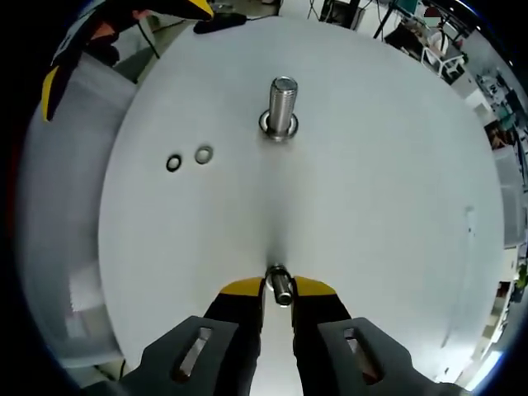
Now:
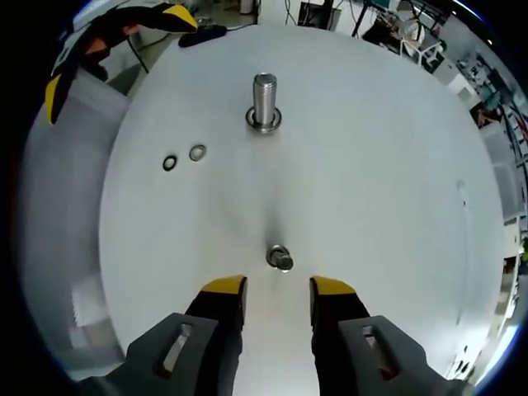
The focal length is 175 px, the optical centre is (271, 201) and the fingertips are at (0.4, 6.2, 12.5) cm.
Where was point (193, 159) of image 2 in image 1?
[199, 162]
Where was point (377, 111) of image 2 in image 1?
[396, 126]
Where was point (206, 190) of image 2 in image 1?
[211, 197]
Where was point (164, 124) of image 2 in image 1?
[171, 119]
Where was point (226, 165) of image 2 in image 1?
[234, 172]
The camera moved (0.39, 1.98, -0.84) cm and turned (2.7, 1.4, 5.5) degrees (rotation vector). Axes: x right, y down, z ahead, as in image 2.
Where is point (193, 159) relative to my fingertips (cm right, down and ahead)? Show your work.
Match in image 1: (199, 162)
Lens distortion: too large to triangulate
Depth ≈ 16.6 cm
Right of the camera ≈ -8.1 cm
Down from the camera ≈ -4.3 cm
From the fingertips = (right, down, depth) − fingertips = (-8.1, -4.3, 16.6) − (0.4, 6.2, 12.5) = (-8.5, -10.5, 4.1) cm
Between the fingers? no
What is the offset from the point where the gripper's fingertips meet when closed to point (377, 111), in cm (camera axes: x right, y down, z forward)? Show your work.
Match in image 1: (396, 126)
Lens distortion: large, but it mostly cancels out here
Without the rotation = (396, 126) rotated by (-2.7, -1.4, -5.5) degrees = (380, 126)
Shift in y = 126 − 111 = 15 px
Pixels from centre = 126 − 201 = -75 px
Depth = (focal length × move down − pixels from centre × move ahead) / shift = (175 × 1.98 − (-75) × (-0.84)) / 15 = (346.5 − 63) / 15 = 283.5 / 15 = 18.9 cm
Right of the camera ≈ 14.8 cm
Down from the camera ≈ -12.6 cm
From the fingertips = (right, down, depth) − fingertips = (14.8, -12.6, 18.9) − (0.4, 6.2, 12.5) = (14.4, -18.8, 6.4) cm
Between the fingers? no
